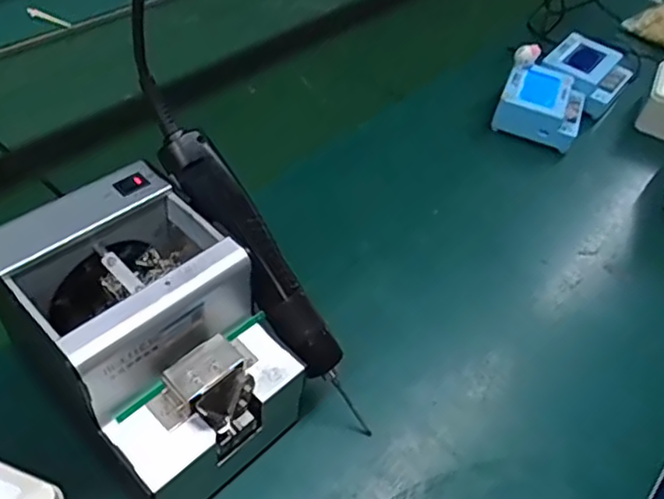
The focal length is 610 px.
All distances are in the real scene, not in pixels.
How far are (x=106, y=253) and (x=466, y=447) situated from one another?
302 millimetres

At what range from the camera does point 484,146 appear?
710 millimetres

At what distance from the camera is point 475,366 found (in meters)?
0.526

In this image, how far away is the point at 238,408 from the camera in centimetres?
38.9

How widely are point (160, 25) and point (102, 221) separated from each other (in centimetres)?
63.1

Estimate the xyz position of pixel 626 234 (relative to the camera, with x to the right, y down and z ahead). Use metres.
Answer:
(0.314, -0.016, 0.651)

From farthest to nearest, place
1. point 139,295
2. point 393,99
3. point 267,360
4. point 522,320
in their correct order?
1. point 393,99
2. point 522,320
3. point 267,360
4. point 139,295

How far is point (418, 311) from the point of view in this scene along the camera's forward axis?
1.892 ft

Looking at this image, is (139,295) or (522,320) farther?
(522,320)

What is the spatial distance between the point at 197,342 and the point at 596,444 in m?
0.332

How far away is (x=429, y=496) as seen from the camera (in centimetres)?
44.5

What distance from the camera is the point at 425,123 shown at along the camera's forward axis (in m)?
0.714

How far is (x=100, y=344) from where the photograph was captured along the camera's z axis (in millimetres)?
335

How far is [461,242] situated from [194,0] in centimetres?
59.3

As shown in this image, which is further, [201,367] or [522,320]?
[522,320]

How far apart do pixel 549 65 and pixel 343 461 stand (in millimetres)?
570

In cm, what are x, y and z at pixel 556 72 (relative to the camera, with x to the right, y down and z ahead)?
(28.1, -22.2, 76.5)

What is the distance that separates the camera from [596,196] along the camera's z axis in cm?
70.1

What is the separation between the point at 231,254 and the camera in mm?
389

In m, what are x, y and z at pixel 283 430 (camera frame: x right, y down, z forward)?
(-0.036, 0.135, 0.455)

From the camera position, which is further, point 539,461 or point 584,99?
point 584,99

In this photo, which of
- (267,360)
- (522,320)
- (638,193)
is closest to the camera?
(267,360)

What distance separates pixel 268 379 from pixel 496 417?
0.669 feet
